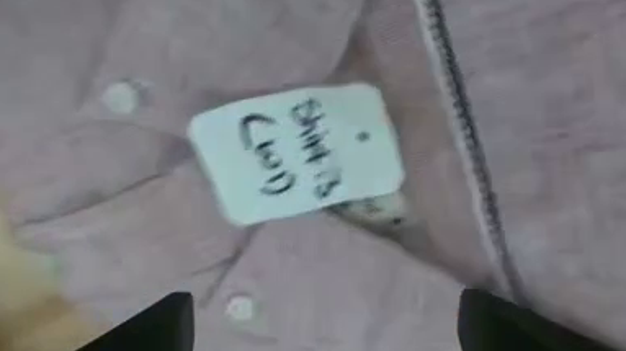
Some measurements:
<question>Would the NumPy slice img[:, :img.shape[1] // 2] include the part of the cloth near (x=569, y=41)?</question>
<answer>no</answer>
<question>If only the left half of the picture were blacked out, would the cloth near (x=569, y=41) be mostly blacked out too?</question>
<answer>no</answer>
